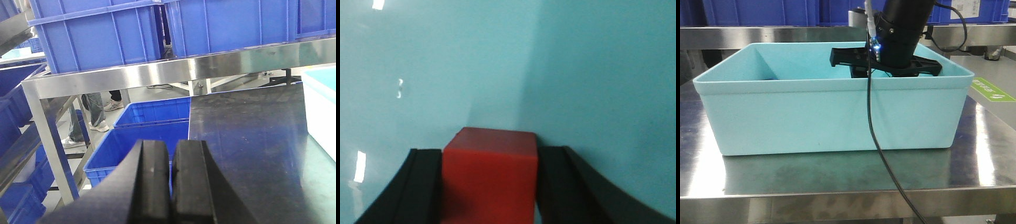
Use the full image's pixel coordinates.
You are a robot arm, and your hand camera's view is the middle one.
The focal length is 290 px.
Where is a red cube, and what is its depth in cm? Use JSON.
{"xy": [489, 175], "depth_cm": 10.1}
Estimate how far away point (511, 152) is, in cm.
10.6
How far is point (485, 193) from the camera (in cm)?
10.1
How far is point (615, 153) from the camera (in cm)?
13.8
